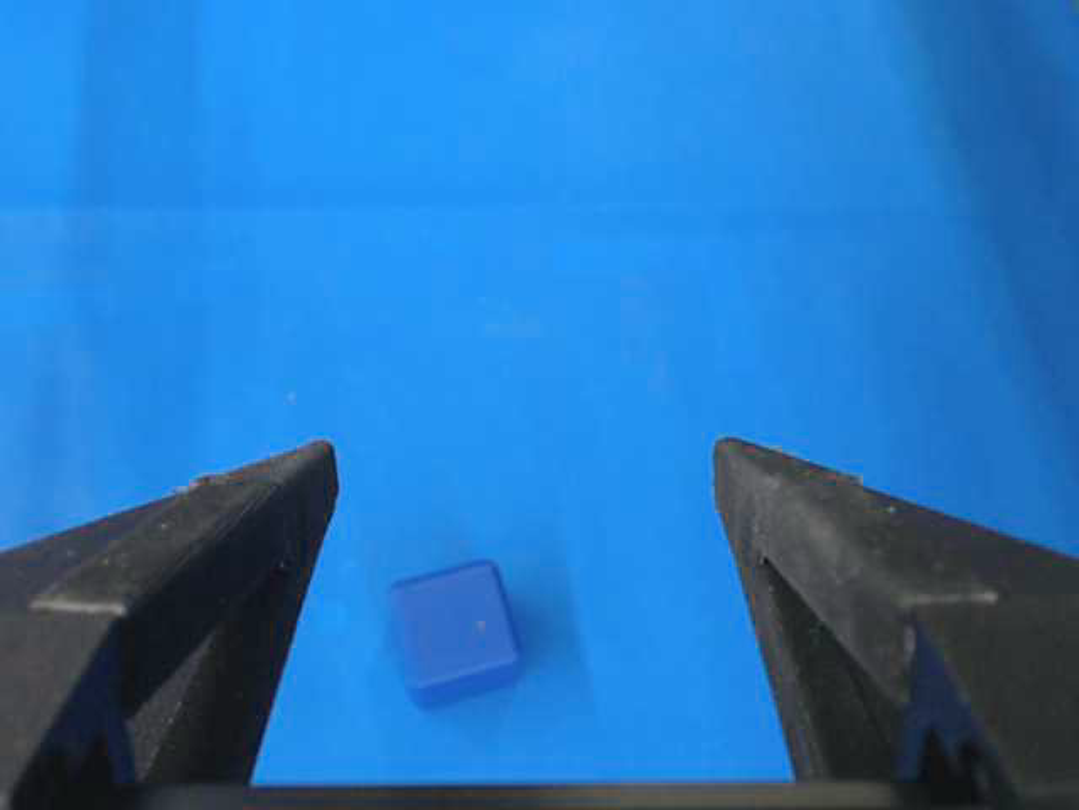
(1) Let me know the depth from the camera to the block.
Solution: 0.377 m.
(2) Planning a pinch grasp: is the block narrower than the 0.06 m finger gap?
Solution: Yes.
